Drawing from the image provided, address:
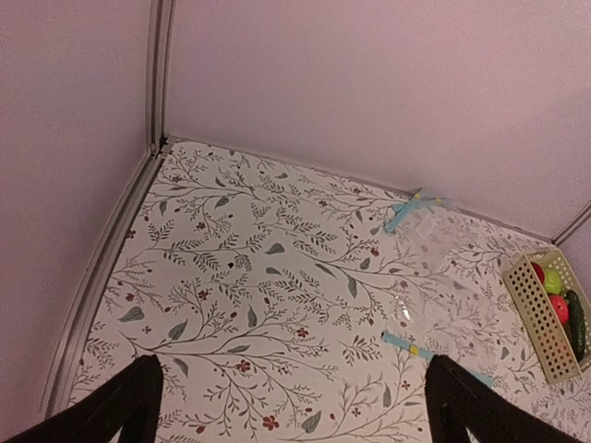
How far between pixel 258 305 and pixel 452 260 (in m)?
0.397

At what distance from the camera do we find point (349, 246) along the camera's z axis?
0.516 meters

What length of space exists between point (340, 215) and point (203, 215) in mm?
238

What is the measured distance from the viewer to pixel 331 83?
51.1 cm

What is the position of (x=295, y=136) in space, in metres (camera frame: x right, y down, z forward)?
(0.006, -0.156, 0.595)

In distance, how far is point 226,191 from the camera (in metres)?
0.522

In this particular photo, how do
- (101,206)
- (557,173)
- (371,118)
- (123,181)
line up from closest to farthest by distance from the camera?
1. (101,206)
2. (123,181)
3. (371,118)
4. (557,173)

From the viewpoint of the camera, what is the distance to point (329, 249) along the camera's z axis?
1.642ft

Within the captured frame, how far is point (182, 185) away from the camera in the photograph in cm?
50.3

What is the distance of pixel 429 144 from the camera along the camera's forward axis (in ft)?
1.944

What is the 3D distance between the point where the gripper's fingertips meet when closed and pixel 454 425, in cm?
5.6

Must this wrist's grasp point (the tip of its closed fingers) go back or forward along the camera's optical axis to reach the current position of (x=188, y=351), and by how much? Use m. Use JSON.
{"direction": "forward", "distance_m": 0.245}

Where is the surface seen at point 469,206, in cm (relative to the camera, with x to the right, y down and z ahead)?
(44.9, -2.7, 71.4)

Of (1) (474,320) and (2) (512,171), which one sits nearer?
(1) (474,320)

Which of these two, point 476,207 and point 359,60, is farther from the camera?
point 476,207

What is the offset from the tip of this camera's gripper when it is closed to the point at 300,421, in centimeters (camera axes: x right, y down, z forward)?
(0.9, 18.8, 22.3)

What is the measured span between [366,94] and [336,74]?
0.066 meters

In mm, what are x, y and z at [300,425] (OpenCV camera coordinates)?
(9, 243, 314)

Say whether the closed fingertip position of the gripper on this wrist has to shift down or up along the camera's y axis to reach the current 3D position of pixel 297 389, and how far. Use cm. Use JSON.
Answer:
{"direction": "down", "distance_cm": 15.7}

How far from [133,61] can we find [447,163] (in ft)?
2.078

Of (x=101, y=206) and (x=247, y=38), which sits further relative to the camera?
(x=247, y=38)

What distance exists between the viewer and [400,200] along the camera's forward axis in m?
0.639

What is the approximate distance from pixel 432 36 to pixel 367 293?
43.6 centimetres

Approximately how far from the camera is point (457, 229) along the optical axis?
25.03 inches

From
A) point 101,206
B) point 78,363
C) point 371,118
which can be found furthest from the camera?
point 371,118

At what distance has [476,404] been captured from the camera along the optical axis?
6.1cm

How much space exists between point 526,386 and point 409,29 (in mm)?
663
